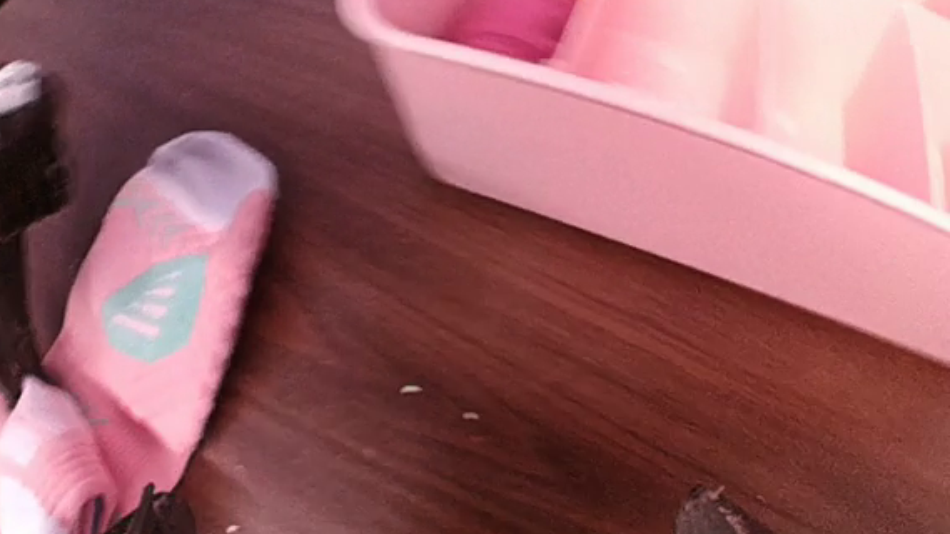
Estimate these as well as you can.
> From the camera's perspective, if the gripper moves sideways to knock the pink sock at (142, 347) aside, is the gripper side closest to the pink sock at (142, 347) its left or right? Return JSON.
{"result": "left"}
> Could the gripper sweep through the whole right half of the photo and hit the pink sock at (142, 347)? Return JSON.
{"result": "no"}
